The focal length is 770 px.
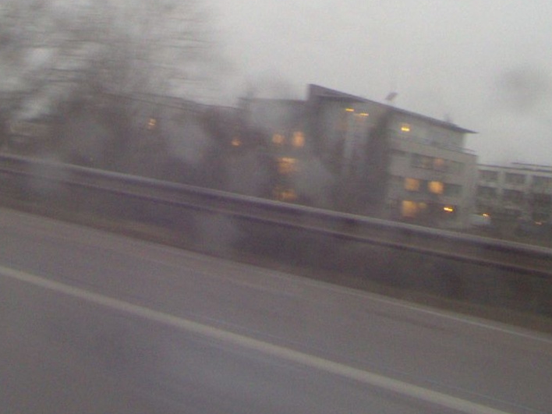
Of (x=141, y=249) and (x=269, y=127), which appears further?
(x=269, y=127)

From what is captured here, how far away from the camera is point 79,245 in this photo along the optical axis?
9104 mm

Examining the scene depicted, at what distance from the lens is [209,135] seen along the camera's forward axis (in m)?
21.2

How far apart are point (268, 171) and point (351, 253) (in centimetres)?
2031

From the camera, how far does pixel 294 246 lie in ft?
50.5

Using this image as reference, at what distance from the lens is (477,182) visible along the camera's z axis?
33050 mm

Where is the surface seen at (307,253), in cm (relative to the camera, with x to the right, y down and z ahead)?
(62, 90, 1595)

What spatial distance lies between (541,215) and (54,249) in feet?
25.6

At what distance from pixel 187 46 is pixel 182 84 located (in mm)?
3533

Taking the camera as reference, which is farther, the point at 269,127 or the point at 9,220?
the point at 269,127

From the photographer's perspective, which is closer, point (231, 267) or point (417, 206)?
point (231, 267)

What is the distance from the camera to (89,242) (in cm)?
938

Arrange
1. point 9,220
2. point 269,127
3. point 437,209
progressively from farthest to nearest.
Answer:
point 269,127
point 437,209
point 9,220

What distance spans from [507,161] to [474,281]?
22.0 metres

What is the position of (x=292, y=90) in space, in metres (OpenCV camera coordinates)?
(0.79, -5.36, 36.63)

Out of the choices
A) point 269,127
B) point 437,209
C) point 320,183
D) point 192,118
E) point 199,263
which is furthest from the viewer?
point 269,127

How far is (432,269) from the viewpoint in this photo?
12856 millimetres

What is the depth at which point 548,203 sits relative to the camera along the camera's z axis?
13.0 meters

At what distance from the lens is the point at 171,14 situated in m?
19.9

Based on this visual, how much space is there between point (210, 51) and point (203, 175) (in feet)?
15.4

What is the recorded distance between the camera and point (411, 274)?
13428 millimetres

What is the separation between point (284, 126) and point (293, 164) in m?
2.28

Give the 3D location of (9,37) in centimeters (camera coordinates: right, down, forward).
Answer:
(-816, -496, 2262)
